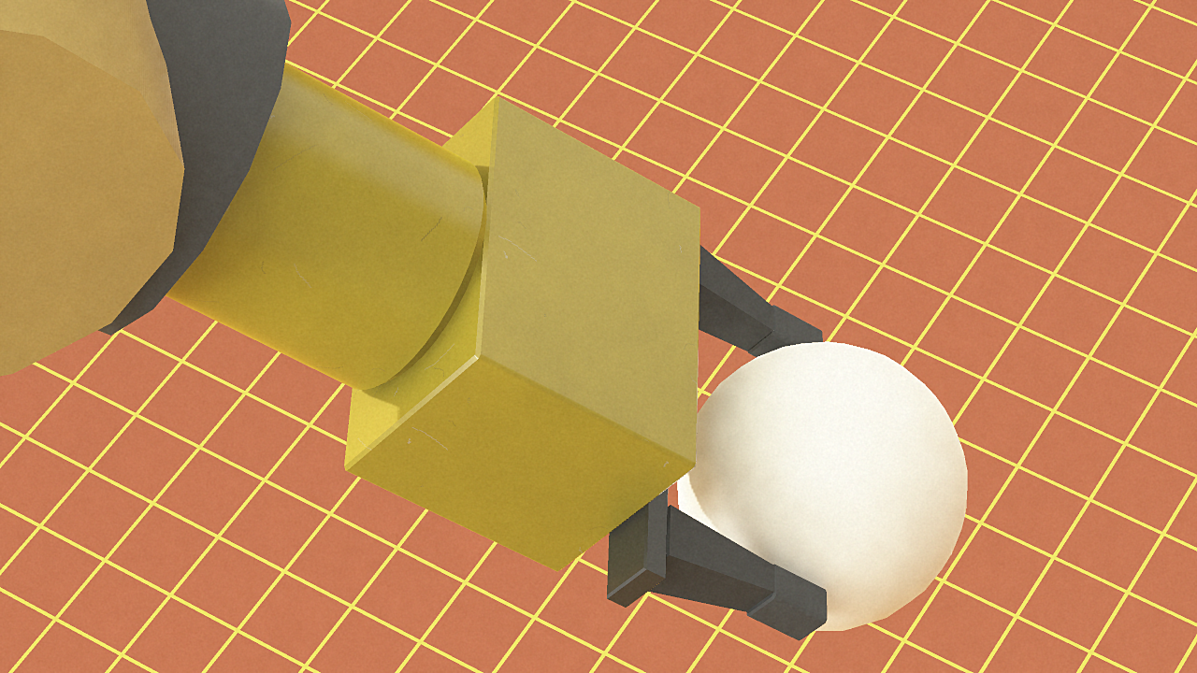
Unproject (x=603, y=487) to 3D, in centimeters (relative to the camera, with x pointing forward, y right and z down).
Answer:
(70.0, 0.1, 3.2)

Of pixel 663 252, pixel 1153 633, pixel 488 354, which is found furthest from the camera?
pixel 1153 633

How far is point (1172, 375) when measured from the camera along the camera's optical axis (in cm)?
103.6

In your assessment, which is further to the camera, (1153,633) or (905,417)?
(1153,633)

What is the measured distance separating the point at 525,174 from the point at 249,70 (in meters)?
0.083

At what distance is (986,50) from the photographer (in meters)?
1.123

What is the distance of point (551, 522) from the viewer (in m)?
0.710

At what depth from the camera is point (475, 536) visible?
3.292 ft

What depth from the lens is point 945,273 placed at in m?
1.063

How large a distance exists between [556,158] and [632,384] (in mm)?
57

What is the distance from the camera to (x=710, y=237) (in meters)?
1.074

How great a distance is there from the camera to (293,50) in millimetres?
1129

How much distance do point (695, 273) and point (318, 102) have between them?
10.1 cm

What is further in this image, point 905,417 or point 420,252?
point 905,417

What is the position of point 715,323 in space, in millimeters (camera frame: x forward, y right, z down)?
(768, 27, -3)

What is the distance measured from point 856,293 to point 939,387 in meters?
0.045

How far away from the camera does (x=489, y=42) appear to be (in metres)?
1.130

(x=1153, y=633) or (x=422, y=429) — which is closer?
(x=422, y=429)

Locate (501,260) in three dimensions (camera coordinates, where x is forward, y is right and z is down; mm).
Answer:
(688, -20, -16)

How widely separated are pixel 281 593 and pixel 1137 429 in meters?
0.270

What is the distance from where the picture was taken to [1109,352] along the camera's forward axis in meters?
1.042

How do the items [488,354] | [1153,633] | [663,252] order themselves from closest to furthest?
[488,354]
[663,252]
[1153,633]

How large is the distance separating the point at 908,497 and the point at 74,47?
23.1cm
